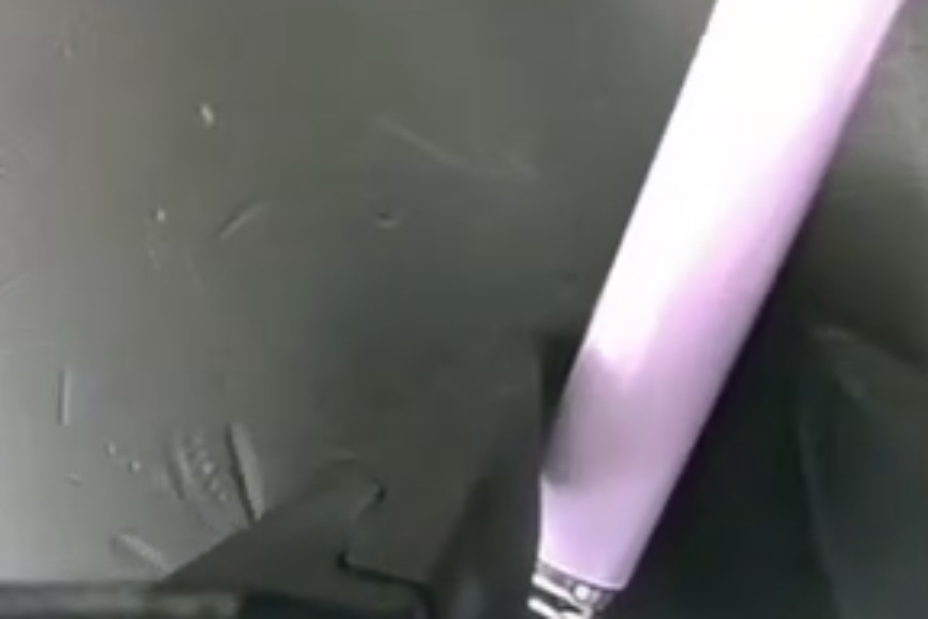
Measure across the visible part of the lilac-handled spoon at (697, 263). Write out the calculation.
Physical size ≈ 1.5 cm
Edge pixels: (626, 234), (763, 290)
Apparent size = sqrt((763 - 626)^2 + (290 - 234)^2) = 148 px
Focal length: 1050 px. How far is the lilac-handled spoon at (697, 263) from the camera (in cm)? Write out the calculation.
Depth = focal length * physical size / apparent size = 1050 * 1.5 / 148 = 10.6 cm
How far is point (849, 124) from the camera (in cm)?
10.8
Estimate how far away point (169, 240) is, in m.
0.120
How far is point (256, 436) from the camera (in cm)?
11.7
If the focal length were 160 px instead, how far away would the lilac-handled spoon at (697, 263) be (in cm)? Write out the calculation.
Depth = focal length * physical size / apparent size = 160 * 1.5 / 148 = 1.6 cm
